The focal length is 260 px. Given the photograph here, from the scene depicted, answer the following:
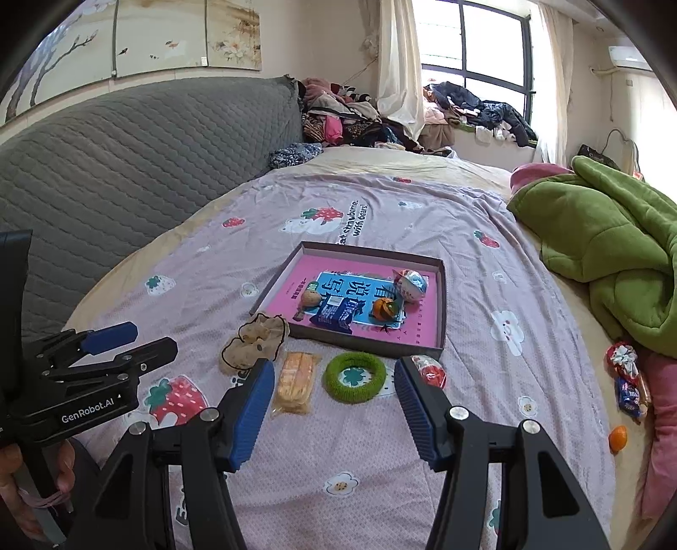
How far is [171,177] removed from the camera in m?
0.724

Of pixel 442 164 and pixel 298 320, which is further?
pixel 442 164

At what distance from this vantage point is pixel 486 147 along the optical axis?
2066 millimetres

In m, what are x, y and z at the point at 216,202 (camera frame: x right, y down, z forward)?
(-0.447, -0.347, 0.854)

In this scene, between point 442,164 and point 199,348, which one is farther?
point 442,164

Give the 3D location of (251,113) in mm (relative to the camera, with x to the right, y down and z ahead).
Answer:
(-444, -959, 1064)

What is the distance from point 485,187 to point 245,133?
118.0 cm

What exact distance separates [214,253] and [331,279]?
0.309 m

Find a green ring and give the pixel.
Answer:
[355, 376]

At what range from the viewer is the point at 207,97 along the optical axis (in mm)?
777

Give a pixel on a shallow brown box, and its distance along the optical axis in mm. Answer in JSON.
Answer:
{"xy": [442, 296], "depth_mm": 423}

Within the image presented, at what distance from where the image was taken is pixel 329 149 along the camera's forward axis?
1533 millimetres

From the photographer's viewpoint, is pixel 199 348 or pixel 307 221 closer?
pixel 199 348

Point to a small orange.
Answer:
(617, 435)

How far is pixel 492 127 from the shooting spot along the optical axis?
1920mm

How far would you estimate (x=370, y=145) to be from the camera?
1685 millimetres

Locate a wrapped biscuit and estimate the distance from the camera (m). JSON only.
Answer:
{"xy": [295, 380], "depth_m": 0.302}

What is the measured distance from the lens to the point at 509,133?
184.5 cm

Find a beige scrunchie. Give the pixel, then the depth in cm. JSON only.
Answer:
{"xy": [254, 344], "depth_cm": 32.9}

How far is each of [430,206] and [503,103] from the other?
2725 mm

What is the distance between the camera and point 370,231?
62.4cm

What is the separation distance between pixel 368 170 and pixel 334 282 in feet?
2.692
